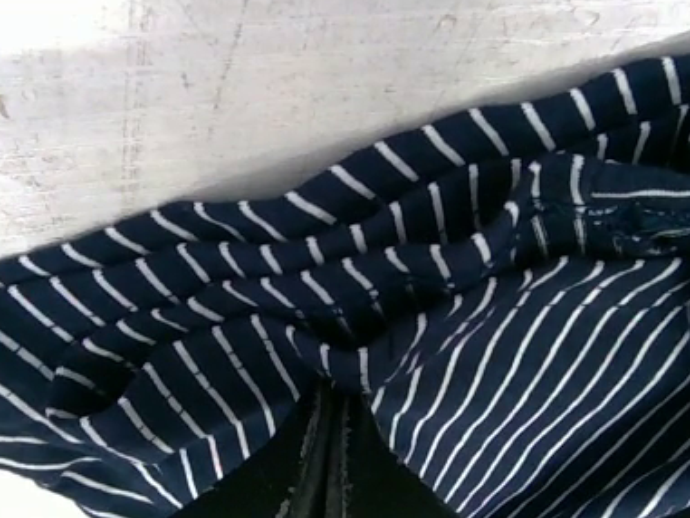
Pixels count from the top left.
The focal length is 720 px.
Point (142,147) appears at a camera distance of 9 cm.
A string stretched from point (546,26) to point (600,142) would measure 2 cm.
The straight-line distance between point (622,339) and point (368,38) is 8 cm.
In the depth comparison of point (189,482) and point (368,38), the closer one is point (368,38).
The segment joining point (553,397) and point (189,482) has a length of 8 cm.
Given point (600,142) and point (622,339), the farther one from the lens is point (622,339).
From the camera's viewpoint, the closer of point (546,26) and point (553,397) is point (546,26).
